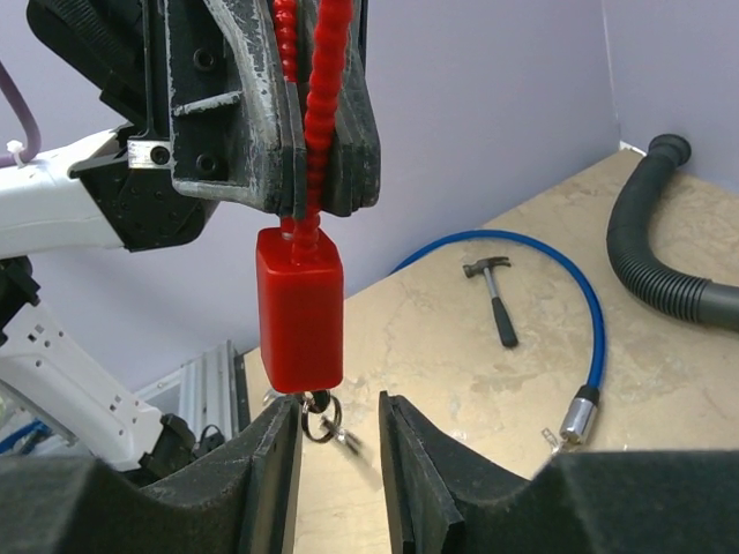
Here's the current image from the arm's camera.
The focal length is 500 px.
(1) Pixel (105,146) and pixel (682,45): which one is nearer to the camera?
Solution: pixel (105,146)
(2) How far into the scene is pixel (326,161), counting from the camera in cm? Digits only.
Solution: 9.5
(3) What's the z-distance of pixel (416,29) from the camera in cm? Digits only.
Solution: 67.2
(4) From where this photo was taken, how far away is pixel (724,387) in cm? Digits only.
Solution: 47.9
(5) What is the depth value of pixel (622,35) in cm? Digits only.
Solution: 71.6
(6) Range to pixel (252,66) in cm? Digits only.
Solution: 10.1
